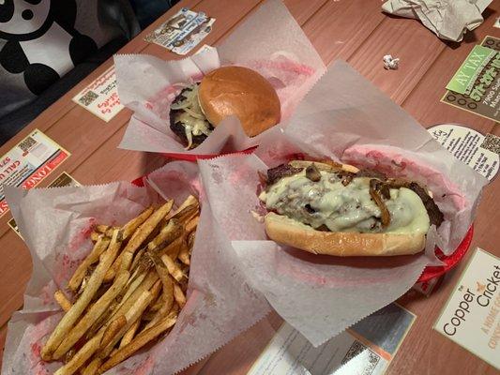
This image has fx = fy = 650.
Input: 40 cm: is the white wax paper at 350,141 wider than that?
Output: no
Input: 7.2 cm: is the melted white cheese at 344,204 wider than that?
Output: no
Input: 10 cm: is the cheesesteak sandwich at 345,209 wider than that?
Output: no
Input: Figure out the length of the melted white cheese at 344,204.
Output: about 16 cm
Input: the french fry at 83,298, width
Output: about 1 cm
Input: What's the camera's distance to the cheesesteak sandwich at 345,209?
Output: about 61 cm
